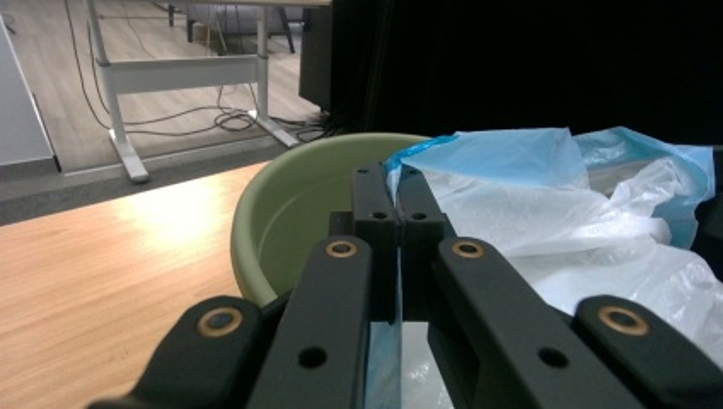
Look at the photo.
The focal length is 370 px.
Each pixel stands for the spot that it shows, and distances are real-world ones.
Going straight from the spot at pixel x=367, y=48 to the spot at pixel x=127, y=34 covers 9.0 feet.
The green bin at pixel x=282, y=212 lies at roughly 0.8 feet from the camera.
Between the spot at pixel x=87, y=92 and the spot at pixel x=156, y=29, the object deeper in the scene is the spot at pixel x=156, y=29.
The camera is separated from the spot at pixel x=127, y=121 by 6.4 feet.
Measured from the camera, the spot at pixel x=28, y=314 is 1.1 feet away.
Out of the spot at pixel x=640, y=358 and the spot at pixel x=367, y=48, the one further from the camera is the spot at pixel x=367, y=48.
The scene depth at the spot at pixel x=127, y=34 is 10.7 feet.
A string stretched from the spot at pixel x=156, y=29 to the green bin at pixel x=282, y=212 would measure 13.8 feet.
